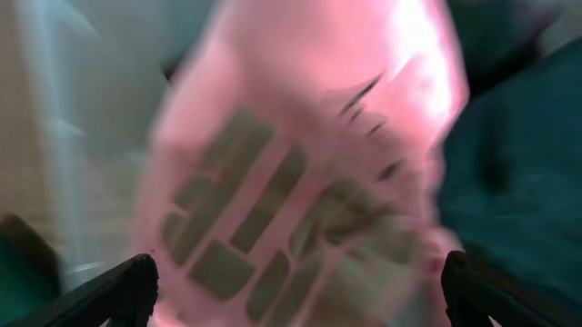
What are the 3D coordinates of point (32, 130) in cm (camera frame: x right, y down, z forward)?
(-20.3, -2.6, 22.7)

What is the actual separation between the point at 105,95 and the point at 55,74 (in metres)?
0.042

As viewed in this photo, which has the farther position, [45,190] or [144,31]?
[144,31]

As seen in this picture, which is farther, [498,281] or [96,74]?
[96,74]

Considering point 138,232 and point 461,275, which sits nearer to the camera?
point 461,275

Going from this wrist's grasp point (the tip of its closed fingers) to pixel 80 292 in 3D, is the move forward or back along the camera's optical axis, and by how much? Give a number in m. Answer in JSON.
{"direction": "back", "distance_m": 0.028}

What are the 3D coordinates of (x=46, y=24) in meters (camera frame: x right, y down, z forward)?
(-0.202, -0.114, 0.239)

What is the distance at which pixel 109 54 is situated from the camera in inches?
9.49

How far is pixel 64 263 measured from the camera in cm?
21.7

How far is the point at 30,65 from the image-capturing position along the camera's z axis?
23.4 cm

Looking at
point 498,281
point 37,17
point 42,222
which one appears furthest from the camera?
point 37,17

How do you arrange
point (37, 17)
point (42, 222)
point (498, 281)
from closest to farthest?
point (498, 281) < point (42, 222) < point (37, 17)

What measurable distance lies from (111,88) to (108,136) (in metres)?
0.040

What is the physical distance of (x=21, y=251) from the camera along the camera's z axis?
0.215 metres

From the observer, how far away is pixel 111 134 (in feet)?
0.763

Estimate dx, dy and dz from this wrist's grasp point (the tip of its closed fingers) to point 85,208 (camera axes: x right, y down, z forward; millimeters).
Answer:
(-158, 0, 128)

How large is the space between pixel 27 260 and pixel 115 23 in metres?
0.196

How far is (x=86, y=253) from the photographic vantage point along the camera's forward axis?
0.220 meters

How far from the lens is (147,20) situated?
24.8 centimetres

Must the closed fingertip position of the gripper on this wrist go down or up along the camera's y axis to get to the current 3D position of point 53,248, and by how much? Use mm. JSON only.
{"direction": "down", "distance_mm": 29}

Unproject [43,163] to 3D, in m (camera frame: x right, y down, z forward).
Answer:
(-0.192, 0.000, 0.225)

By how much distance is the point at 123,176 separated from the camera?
0.229 m

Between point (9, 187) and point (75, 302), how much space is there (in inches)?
9.06

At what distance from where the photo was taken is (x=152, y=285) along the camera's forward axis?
93 millimetres

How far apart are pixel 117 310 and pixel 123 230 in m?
0.170

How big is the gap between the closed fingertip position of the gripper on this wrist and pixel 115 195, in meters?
0.190

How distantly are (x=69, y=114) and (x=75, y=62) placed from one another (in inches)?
1.74
